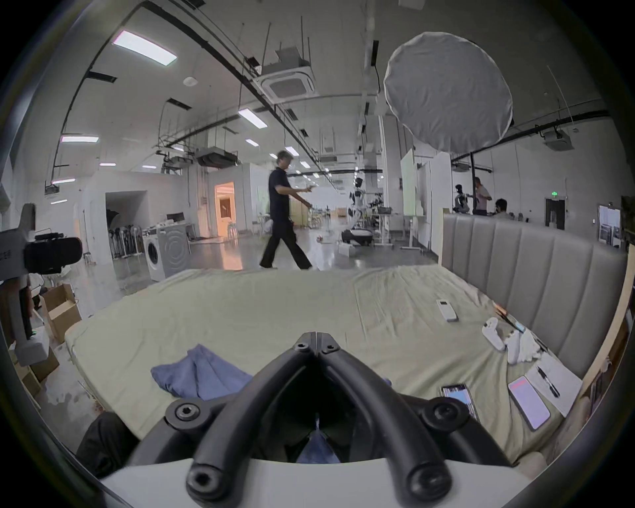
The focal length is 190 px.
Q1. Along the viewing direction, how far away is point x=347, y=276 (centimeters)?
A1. Approximately 102.7cm.

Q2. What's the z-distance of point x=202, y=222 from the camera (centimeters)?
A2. Approximately 682.1cm.

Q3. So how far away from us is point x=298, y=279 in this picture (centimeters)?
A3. Approximately 103.1cm.

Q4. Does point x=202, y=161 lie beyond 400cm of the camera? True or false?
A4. True.

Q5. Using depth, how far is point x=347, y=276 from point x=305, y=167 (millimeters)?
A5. Approximately 7587mm.

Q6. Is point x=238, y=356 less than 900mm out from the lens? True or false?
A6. True.

